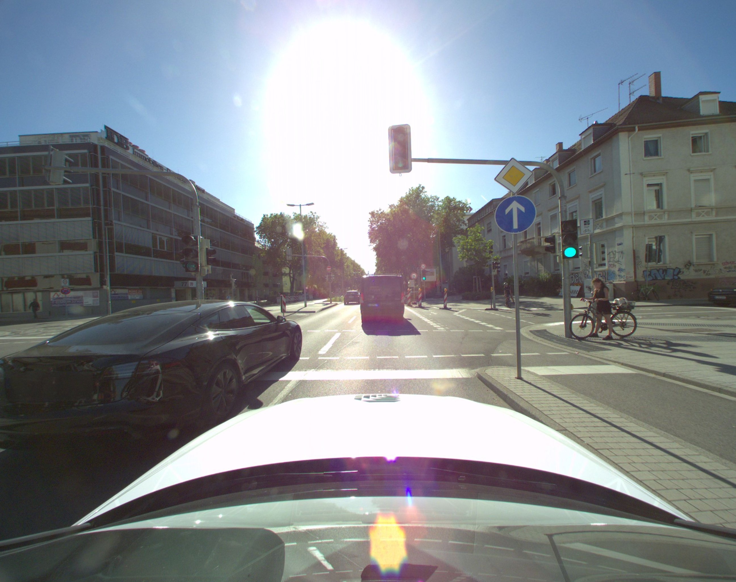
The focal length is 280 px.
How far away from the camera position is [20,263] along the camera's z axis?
27.1 metres

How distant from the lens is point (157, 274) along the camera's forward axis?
33408 mm

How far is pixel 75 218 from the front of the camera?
89.0 feet

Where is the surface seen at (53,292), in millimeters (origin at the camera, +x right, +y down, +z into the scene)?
(-32143, 354, 27717)

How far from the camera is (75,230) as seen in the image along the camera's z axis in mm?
26993

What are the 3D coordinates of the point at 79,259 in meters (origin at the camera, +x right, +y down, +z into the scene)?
(-28.87, -2.85, 27.04)

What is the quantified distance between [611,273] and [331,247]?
64.6m

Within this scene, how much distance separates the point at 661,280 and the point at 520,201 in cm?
2237

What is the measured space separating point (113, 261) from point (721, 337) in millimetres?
41264

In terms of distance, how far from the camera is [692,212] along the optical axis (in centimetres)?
1844

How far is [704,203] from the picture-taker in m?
18.4

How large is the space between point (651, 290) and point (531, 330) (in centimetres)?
1571

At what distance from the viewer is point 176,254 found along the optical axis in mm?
37352

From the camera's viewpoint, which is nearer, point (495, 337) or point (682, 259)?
point (495, 337)

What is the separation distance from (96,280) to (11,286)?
8516 mm

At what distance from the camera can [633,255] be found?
1877cm

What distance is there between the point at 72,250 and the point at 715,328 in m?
44.3

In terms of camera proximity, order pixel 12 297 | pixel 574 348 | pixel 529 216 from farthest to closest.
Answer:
pixel 12 297 > pixel 574 348 > pixel 529 216

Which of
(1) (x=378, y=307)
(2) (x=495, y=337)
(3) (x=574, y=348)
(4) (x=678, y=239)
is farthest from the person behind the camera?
(4) (x=678, y=239)

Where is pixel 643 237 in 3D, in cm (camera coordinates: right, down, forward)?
(1841, -351, 1878)

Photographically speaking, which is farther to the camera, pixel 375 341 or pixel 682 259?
pixel 682 259

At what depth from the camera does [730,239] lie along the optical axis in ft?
60.1

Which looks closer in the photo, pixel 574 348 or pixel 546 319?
pixel 574 348
